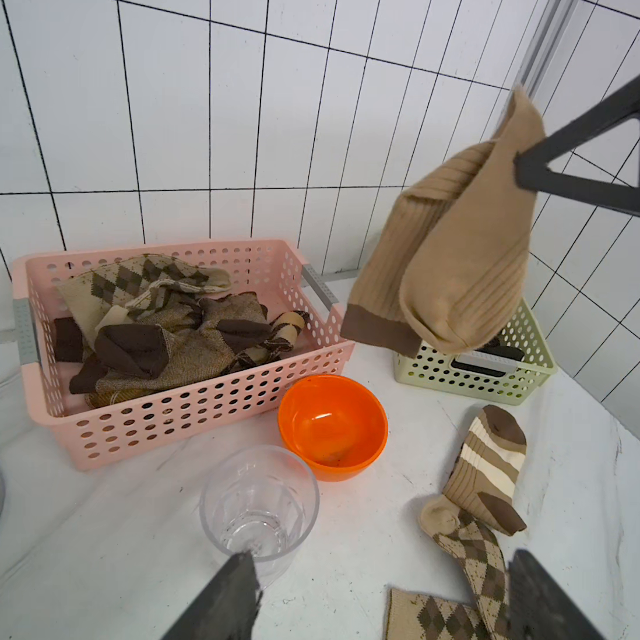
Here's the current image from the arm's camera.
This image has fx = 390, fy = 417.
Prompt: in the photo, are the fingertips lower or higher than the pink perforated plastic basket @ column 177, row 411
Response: In the photo, the fingertips appear lower than the pink perforated plastic basket @ column 177, row 411.

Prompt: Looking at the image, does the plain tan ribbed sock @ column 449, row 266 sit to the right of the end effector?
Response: yes

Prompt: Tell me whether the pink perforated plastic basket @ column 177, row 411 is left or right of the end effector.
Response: Hmm, left.

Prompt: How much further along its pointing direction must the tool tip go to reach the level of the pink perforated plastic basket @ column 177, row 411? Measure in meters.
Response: 0.229 m in the pointing direction.

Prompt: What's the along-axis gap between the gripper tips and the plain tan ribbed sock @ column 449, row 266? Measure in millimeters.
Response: 178 mm.

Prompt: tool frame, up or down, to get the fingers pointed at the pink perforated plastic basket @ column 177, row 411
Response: Go down.

